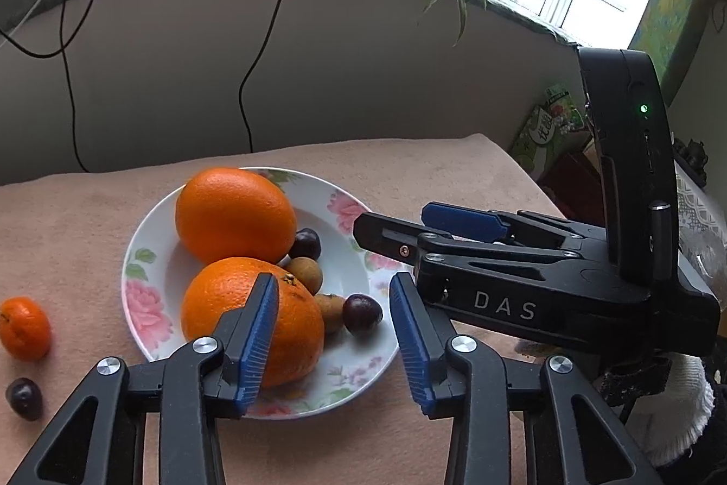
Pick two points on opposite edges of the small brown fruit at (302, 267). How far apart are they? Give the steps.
Real size ~ 2.4 cm
Opposite edges: (293, 258), (321, 285)
Size in pixels = sqrt((321 - 293)**2 + (285 - 258)**2) = 39 px
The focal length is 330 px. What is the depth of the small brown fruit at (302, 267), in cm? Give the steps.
Distance from the camera = focal length * real size / size in pixels = 330 * 2.4 / 39 = 20.3 cm
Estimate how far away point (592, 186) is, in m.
0.620
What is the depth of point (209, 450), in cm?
4.6
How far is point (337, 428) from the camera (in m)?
0.156
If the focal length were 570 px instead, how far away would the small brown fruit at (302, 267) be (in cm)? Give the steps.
Distance from the camera = focal length * real size / size in pixels = 570 * 2.4 / 39 = 35.1 cm
